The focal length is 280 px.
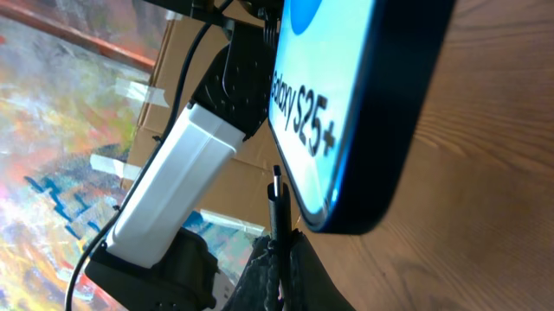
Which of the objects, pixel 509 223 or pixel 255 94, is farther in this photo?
pixel 509 223

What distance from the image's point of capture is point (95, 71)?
0.849 m

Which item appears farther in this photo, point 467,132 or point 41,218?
point 41,218

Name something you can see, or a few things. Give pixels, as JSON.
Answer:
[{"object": "charger", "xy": [276, 194]}]

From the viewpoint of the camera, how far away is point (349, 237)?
0.665 metres

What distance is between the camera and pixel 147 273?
0.271 m

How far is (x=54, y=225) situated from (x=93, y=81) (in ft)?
1.633

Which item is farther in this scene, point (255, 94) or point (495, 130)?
point (495, 130)

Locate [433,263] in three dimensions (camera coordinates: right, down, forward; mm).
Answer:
(243, 166, 426)

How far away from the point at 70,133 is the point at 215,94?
0.892m

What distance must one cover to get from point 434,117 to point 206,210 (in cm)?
74.3

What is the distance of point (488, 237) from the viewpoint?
1.188 feet

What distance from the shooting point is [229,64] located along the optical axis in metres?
0.201

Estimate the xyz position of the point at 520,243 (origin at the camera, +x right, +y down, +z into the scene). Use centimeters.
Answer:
(28.9, 10.4, 32.6)

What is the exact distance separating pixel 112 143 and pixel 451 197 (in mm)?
929

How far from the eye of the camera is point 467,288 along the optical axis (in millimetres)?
366

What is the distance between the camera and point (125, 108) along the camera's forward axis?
88.1cm

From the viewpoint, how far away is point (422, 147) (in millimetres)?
532
